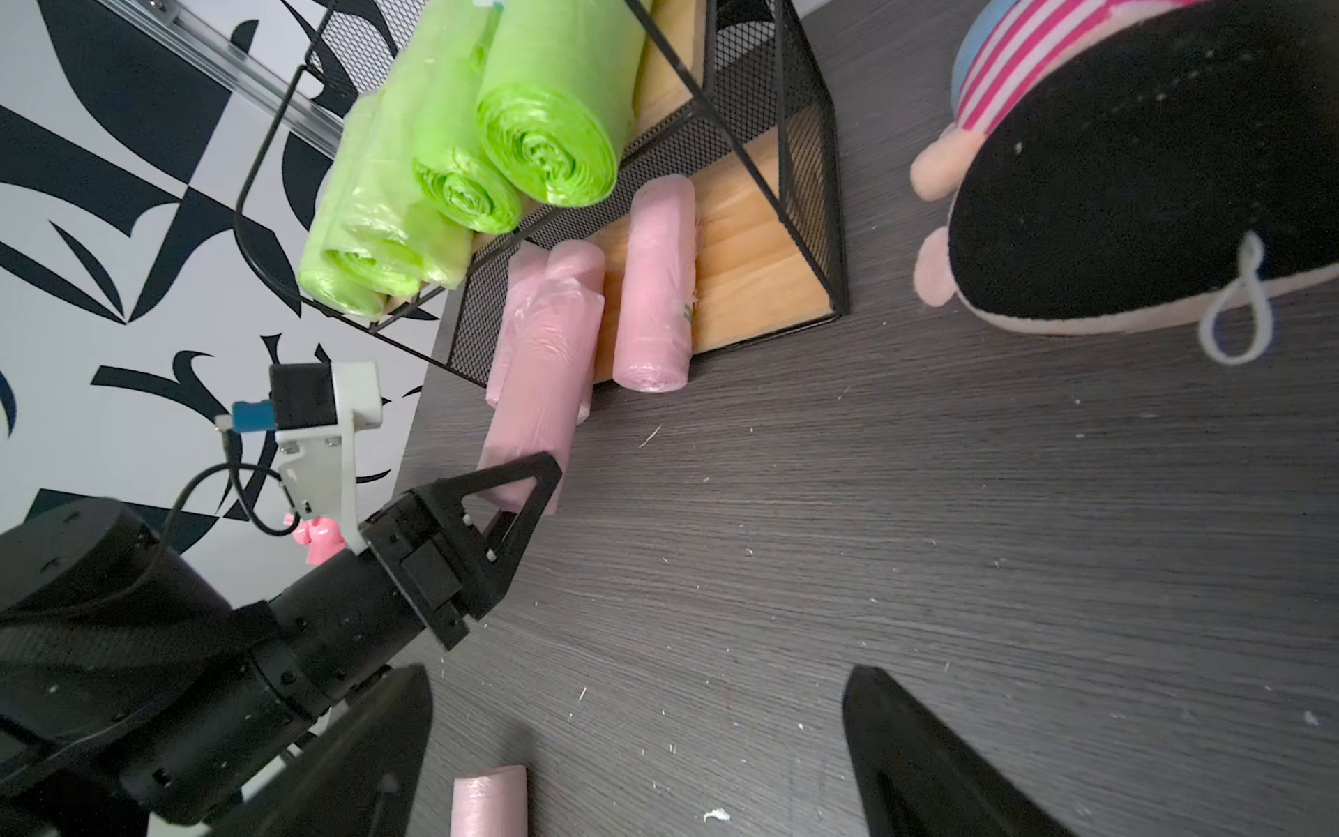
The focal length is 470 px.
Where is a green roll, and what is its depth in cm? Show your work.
Pixel: (565, 56)
Opposite edges: (481, 88), (631, 108)
Size in the image = √((631 - 481)² + (108 - 88)²) = 151 px
Actual size ≈ 5.0 cm
Distance = focal length · actual size / size in the image = 470 · 5.0 / 151 = 15.6 cm
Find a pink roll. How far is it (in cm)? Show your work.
Pixel: (653, 350)
Opposite edges: (648, 391), (672, 175)
Size in the image = √((672 - 648)² + (391 - 175)²) = 217 px
Actual size ≈ 14.3 cm
Distance = focal length · actual size / size in the image = 470 · 14.3 / 217 = 31.0 cm
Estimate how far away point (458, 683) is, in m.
0.42
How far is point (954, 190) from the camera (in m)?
0.23
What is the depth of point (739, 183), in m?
0.34
